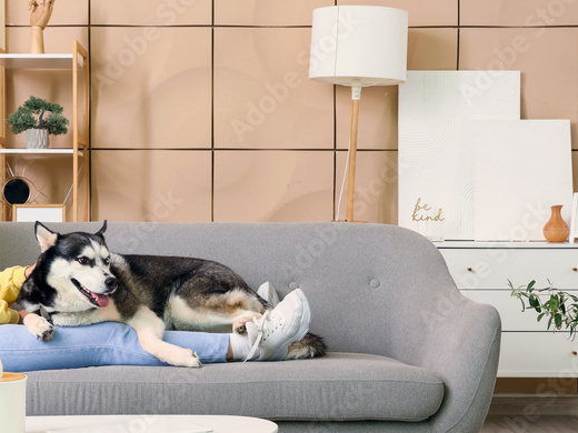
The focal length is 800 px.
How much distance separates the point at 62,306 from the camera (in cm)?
221

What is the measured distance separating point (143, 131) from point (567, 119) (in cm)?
211

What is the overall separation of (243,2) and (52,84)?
40.7 inches

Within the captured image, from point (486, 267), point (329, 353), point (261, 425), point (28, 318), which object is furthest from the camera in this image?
point (486, 267)

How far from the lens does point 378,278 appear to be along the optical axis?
278 cm

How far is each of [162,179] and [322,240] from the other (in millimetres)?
1385

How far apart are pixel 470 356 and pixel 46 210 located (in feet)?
7.06

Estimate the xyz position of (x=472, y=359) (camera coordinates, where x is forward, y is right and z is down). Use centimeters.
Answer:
(219, 49, 39)

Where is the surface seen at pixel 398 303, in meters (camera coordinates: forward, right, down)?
(2.70, 0.36, 0.29)

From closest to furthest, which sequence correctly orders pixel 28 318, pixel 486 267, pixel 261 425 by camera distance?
pixel 261 425
pixel 28 318
pixel 486 267

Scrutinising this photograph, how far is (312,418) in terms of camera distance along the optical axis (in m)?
2.14

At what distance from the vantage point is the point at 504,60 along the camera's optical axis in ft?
13.5

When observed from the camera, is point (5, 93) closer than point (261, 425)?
No

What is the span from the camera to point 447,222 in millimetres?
4024

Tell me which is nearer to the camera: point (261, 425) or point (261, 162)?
point (261, 425)

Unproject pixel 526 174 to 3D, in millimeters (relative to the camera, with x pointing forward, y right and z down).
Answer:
(4037, 1154, -200)

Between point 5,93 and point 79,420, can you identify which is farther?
point 5,93

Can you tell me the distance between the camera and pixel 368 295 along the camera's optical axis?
2761 millimetres

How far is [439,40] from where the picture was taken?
13.4 feet

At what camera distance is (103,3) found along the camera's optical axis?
3.93 m

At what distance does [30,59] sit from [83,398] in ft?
6.84

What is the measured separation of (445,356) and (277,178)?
6.25ft

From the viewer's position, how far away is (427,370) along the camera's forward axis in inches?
91.1
